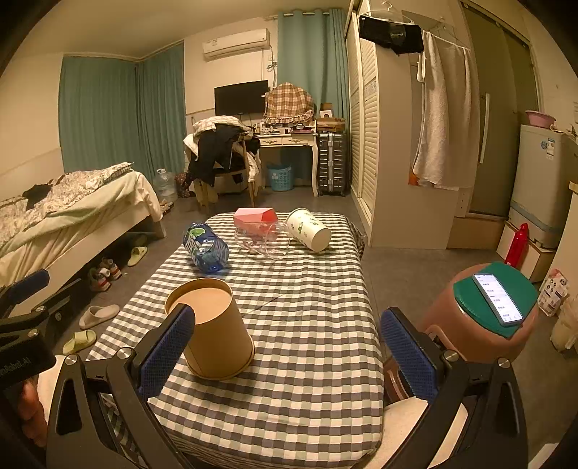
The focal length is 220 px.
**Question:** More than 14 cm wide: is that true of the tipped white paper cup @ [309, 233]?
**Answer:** nope

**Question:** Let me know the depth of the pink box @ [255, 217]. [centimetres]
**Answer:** The depth is 49.5 cm.

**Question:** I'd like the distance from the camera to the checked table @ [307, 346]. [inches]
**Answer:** 9.7 in or so.

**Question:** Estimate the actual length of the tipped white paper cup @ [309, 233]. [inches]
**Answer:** It measures roughly 4.0 in.

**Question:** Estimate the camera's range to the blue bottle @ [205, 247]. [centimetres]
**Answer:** 36.5 cm, roughly.

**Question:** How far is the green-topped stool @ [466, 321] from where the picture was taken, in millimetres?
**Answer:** Somewhere near 304 mm.

